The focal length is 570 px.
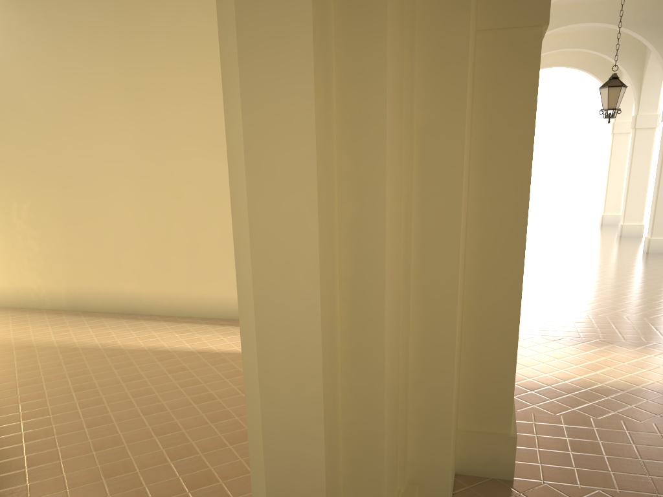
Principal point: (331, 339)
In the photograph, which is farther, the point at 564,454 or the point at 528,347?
the point at 528,347

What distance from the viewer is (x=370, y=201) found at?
2889mm

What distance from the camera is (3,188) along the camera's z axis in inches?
428

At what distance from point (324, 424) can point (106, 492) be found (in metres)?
2.90

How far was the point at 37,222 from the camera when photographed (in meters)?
10.9

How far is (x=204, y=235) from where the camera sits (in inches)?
395

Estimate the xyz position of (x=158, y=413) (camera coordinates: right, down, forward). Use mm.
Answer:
(-1968, 855, 6465)

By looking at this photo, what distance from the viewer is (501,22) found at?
3991 mm

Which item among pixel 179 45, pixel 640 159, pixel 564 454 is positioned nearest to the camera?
pixel 564 454

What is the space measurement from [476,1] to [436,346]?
228 centimetres

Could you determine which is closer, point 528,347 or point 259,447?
point 259,447

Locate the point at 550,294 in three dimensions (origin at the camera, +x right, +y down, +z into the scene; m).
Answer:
(4.53, -0.93, 11.73)

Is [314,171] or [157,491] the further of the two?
[157,491]

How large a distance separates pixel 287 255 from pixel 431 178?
1.28m

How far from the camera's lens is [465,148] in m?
3.45

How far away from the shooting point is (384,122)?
276 centimetres

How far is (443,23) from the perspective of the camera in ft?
10.6

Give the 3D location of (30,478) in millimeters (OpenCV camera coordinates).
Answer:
(-2750, 1275, 5173)

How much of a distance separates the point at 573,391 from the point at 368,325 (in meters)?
4.67

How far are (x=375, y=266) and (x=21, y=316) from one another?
10.0 meters

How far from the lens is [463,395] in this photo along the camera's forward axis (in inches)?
193

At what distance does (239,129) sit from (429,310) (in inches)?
64.9

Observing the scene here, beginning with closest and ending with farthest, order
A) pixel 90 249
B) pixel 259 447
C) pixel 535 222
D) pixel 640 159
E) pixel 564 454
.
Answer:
pixel 259 447
pixel 564 454
pixel 90 249
pixel 640 159
pixel 535 222
